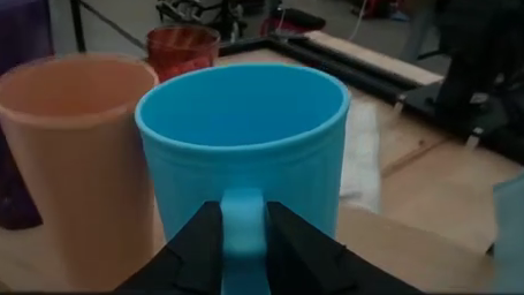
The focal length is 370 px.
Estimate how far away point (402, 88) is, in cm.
60.5
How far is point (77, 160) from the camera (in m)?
0.17
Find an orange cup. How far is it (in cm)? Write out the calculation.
Position in the image: (65, 98)
Edges: (69, 280), (75, 56)
Apparent size = √((75 - 69)² + (280 - 56)²) = 224 px
Actual size ≈ 13.6 cm
Depth = focal length × actual size / apparent size = 370 × 13.6 / 224 = 22.5 cm
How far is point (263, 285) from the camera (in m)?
0.10
